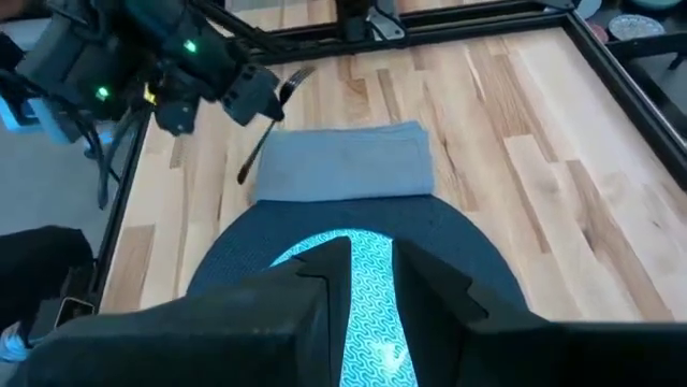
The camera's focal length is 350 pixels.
Operator: How much extra distance from the camera does the surface at column 519, row 71 have compared with the surface at column 246, row 191? In centimetres, please.
Robot: About 8.0 centimeters.
Operator: Which is further into the scene, the surface at column 334, row 287 or the surface at column 368, row 90?
Robot: It's the surface at column 368, row 90.
Operator: What's the depth to the surface at column 394, row 310? In centimetres, please.
Robot: Around 36.3 centimeters.
